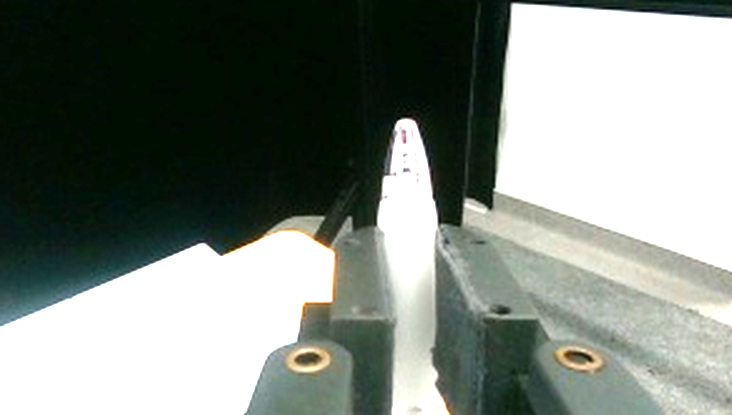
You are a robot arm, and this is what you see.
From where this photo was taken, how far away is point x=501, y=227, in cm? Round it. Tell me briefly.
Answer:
About 178 cm from the camera.
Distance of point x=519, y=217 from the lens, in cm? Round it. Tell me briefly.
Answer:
About 181 cm.
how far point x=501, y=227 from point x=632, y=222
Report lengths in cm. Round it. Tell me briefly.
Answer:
Straight line: 39 cm.
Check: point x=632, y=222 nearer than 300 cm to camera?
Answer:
Yes
